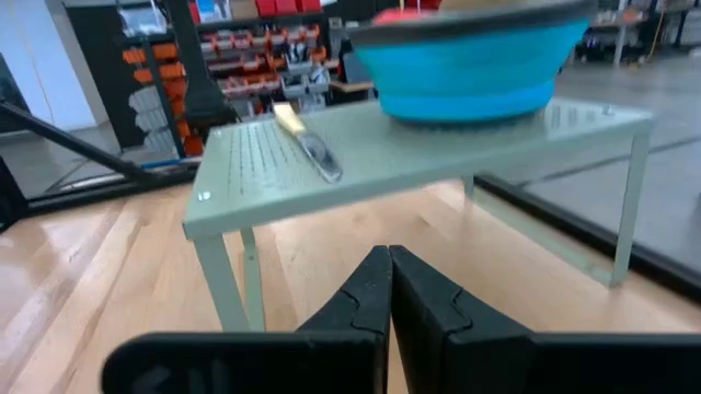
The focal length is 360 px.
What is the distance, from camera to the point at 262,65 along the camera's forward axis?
8.153ft

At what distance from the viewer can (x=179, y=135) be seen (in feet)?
9.253

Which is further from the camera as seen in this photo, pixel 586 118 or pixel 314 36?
pixel 314 36

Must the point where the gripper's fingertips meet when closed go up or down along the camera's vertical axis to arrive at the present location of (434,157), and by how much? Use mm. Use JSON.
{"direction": "up", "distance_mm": 46}

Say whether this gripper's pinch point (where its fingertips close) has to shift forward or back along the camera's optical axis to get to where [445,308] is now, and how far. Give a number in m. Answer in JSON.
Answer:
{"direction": "back", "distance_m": 0.043}

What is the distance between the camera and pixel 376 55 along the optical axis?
257 millimetres

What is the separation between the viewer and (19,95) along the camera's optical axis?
13.656 ft

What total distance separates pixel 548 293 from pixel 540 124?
154 millimetres

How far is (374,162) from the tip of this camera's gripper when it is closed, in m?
0.127

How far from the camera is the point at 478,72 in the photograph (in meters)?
0.229

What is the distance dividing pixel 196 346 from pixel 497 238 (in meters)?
0.413

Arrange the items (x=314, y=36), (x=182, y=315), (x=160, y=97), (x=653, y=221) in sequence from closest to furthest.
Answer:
(x=182, y=315)
(x=653, y=221)
(x=314, y=36)
(x=160, y=97)

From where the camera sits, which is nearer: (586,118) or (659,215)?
(586,118)

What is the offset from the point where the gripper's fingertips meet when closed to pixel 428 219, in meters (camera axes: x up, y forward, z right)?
(-0.006, 0.354, 0.089)

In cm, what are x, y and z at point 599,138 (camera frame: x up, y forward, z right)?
(4.4, 24.4, 17.2)

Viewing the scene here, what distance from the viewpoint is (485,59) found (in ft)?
0.724

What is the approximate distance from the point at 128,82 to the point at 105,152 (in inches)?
140.30

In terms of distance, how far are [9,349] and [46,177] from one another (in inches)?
154.24

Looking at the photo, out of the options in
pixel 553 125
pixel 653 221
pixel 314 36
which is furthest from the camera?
pixel 314 36

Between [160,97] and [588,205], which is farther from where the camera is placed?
[160,97]

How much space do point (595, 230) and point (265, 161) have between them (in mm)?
342

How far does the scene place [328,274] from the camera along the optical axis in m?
0.383

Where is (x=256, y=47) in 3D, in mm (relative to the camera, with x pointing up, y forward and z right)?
(1049, 2409, -656)

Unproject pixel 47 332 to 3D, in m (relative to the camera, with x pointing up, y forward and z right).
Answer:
(-0.131, 0.351, -0.305)

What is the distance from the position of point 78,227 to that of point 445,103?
0.628 metres

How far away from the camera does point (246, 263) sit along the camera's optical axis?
0.417m

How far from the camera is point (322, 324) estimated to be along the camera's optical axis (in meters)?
0.060
